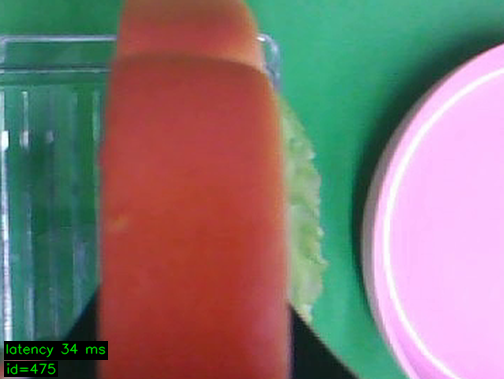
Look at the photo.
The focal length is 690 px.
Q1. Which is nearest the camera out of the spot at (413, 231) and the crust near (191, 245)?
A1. The crust near (191, 245)

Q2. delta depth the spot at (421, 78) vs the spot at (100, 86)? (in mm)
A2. Around 55 mm

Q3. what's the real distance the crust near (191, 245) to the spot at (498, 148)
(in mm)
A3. Around 347 mm

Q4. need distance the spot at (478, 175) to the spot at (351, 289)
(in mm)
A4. Around 90 mm

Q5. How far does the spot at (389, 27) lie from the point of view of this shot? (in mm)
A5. Around 361 mm

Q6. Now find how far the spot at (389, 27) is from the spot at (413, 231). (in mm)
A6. Around 105 mm

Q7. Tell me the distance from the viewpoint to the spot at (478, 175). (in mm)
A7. Around 381 mm

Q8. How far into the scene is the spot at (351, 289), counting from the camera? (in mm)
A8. Around 375 mm

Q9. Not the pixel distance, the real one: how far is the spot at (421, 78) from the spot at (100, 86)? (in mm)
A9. Around 168 mm

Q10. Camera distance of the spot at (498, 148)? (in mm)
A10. Around 383 mm

